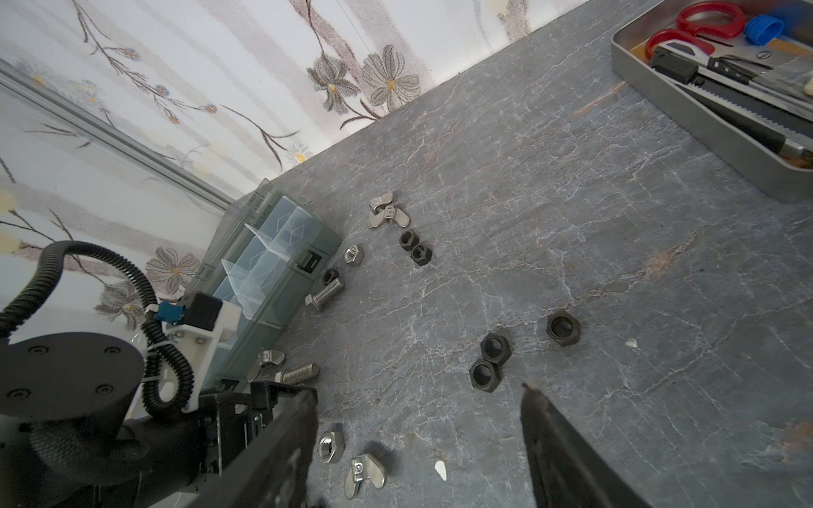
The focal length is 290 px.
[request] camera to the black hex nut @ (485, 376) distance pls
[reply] 0.229 meters
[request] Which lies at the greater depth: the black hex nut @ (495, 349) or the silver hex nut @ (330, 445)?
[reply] The silver hex nut
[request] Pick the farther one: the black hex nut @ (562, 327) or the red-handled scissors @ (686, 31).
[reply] The red-handled scissors
